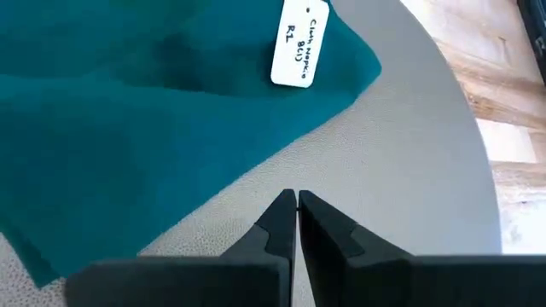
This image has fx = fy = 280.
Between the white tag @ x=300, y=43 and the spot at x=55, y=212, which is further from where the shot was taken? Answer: the white tag @ x=300, y=43
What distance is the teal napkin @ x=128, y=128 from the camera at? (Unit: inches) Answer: around 5.1 in
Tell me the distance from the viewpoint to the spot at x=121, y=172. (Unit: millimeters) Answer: around 126 mm
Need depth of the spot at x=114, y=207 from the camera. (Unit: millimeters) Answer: around 122 mm
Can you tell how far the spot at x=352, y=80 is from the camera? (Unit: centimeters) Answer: around 20.7 cm
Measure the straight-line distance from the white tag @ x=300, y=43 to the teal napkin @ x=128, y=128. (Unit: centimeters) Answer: around 10.3 cm
